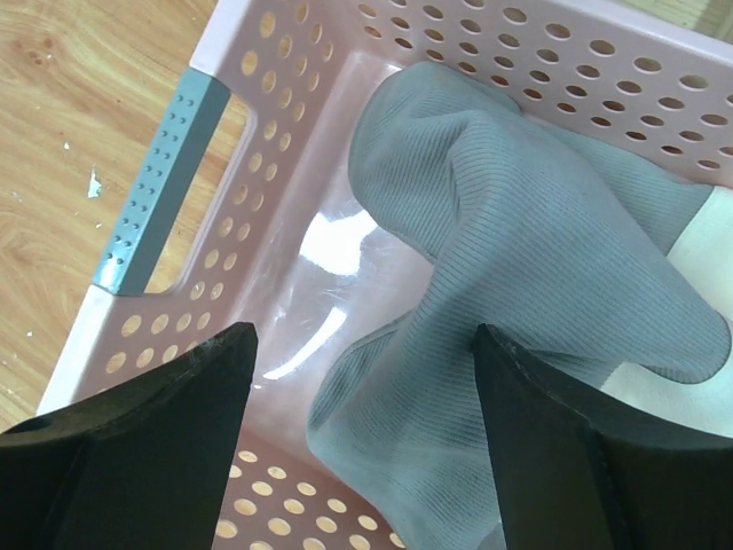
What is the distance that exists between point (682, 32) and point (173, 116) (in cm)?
15.7

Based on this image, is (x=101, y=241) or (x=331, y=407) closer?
(x=331, y=407)

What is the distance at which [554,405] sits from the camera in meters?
0.084

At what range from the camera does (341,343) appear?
0.234m

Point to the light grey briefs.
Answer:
(544, 264)

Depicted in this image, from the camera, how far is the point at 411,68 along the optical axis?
20.4 cm

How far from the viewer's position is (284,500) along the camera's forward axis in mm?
200

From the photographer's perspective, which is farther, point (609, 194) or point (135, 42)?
point (135, 42)

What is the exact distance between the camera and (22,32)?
275 mm

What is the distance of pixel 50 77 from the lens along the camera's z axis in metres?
0.271

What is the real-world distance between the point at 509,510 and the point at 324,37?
0.622ft

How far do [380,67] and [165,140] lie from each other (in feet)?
0.376

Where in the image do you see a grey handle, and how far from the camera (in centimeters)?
(160,172), 16.3 centimeters

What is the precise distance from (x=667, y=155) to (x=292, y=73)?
0.156 m

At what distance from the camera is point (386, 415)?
15.7 centimetres

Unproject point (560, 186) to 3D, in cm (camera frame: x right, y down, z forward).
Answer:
(5.9, -2.7, 14.6)

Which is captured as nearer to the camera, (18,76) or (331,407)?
(331,407)

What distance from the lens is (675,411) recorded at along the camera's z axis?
15.8 cm

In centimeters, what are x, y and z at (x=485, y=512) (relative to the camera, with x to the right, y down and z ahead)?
(4.0, 7.9, 16.2)
